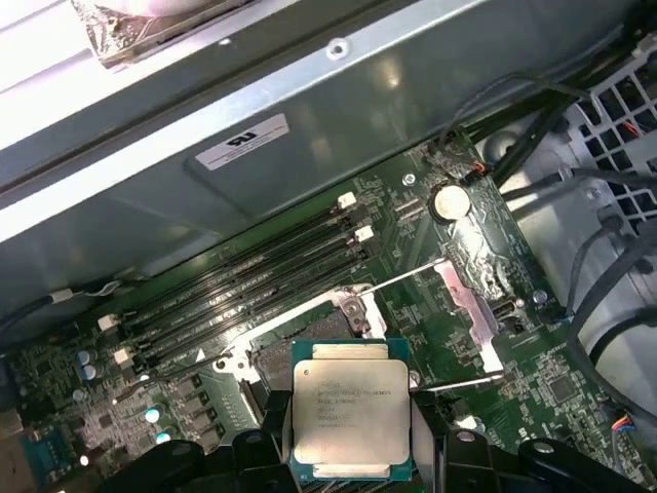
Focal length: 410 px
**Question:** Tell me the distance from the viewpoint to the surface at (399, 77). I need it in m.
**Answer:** About 0.138 meters.

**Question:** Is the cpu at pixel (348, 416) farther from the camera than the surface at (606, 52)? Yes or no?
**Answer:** No.

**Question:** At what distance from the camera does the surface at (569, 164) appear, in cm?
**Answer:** About 25.4 centimeters.

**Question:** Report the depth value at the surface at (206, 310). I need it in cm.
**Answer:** About 23.4 centimeters.

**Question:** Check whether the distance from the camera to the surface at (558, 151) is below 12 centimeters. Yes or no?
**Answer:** No.

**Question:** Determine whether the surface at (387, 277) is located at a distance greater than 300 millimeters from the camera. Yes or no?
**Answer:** No.

